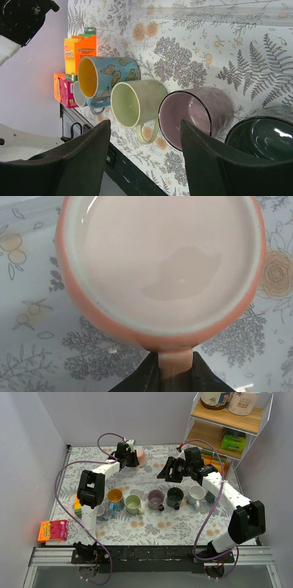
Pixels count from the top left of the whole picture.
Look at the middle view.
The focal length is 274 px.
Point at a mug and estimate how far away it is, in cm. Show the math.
Location: (162, 244)
Edges: (57, 251), (264, 251)
Apparent size = 264 − 57 = 207 px
Real size ≈ 7.8 cm
Depth = focal length × real size ÷ apparent size = 274 × 7.8 ÷ 207 = 10.3 cm
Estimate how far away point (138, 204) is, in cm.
9.7
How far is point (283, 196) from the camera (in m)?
0.229
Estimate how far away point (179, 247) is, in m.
0.097
